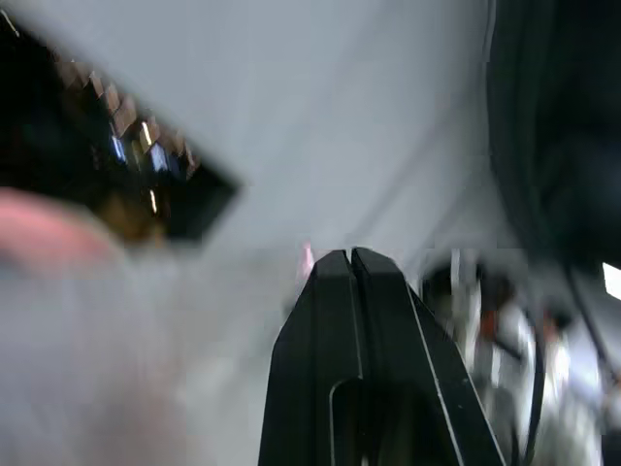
How far from the camera would you say the point at (368, 349) is? Measure in centimeters. 6.4 cm.
Estimate the distance from the camera to the point at (319, 283). Measure in centimeters. 7.8 cm.
Could you estimate how far the point at (353, 333) is from the camera? Measure in centimeters. 6.6 cm.
I want to know how far the point at (379, 311) is from the point at (388, 320). Measure in centimeters. 0.2 cm.
distance from the point at (283, 389) to the point at (276, 381)? Measure in centimeters. 0.2 cm.
